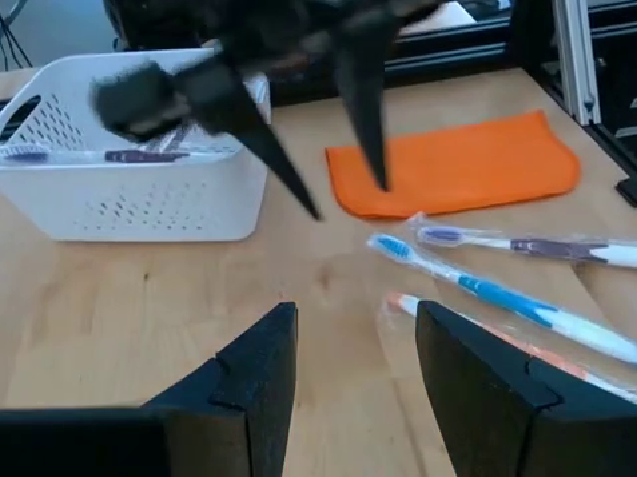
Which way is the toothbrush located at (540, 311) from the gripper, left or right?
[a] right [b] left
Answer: a
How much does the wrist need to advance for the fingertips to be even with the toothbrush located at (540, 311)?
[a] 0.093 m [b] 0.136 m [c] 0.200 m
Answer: b
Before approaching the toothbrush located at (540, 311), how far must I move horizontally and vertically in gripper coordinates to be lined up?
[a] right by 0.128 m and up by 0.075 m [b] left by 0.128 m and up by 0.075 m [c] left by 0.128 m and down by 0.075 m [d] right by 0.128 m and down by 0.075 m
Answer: d
